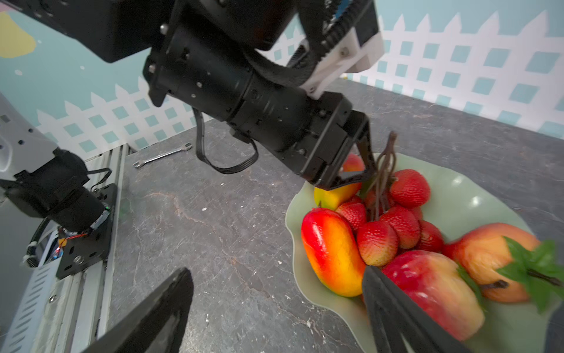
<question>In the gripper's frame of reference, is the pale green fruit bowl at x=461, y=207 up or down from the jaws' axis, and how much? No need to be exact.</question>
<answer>Down: 5cm.</answer>
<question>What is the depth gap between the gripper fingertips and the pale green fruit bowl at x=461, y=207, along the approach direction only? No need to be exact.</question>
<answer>Approx. 12cm.</answer>
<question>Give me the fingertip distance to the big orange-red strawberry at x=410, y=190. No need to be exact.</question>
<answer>Approx. 19cm.</answer>
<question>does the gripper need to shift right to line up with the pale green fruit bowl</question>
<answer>Yes.</answer>
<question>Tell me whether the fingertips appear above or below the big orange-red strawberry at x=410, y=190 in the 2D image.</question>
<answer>Below.</answer>
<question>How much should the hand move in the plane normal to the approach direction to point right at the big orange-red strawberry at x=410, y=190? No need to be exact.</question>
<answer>Right: 14cm and down: 3cm.</answer>
